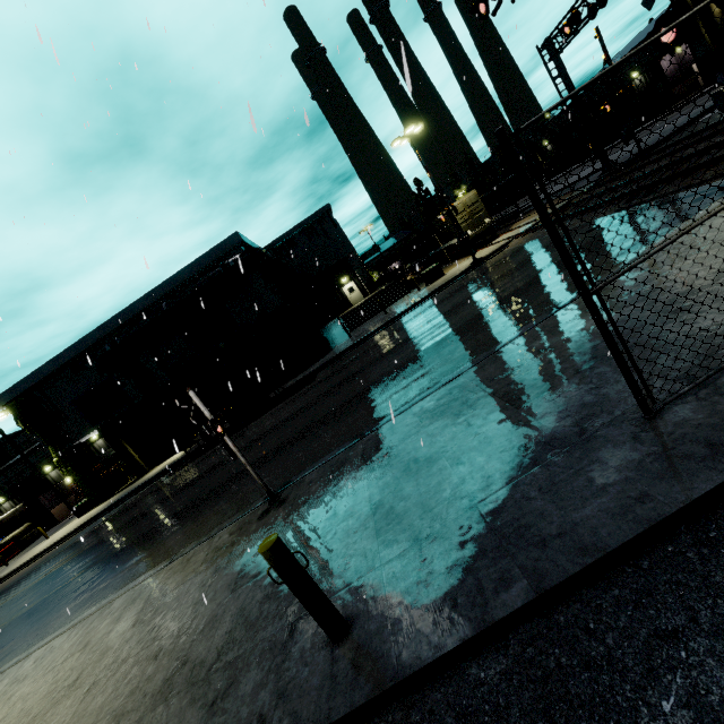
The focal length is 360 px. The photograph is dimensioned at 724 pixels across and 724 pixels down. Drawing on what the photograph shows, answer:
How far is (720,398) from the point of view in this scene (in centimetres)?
333

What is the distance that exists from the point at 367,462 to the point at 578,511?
3893 mm

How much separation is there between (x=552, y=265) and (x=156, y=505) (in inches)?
740

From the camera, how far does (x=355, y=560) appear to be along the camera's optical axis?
4352 millimetres

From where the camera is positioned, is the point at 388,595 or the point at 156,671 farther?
the point at 156,671

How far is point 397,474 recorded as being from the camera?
555 cm

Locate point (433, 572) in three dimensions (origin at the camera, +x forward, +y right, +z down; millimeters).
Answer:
(3506, 696, 2043)

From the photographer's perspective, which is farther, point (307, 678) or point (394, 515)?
point (394, 515)

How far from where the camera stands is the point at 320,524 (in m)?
5.60

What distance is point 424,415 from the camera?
6875 millimetres

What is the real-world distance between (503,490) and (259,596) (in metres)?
3.53

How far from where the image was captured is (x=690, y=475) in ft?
9.39

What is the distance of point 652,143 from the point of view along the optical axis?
923 inches

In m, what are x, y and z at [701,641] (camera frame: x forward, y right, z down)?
(2.12, 1.99, 1.64)

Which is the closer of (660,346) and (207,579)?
(660,346)

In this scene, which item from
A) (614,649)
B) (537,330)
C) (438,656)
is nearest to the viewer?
(614,649)

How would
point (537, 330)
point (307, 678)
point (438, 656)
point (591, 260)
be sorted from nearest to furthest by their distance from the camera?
point (438, 656) < point (307, 678) < point (537, 330) < point (591, 260)

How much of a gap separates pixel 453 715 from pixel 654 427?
3009mm

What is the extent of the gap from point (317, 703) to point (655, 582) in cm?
280

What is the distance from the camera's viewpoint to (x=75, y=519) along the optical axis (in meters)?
31.2

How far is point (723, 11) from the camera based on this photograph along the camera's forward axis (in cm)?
3409

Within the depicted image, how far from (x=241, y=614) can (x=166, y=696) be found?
3.43ft

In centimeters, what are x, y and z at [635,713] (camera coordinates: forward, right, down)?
(203, 153, 197)
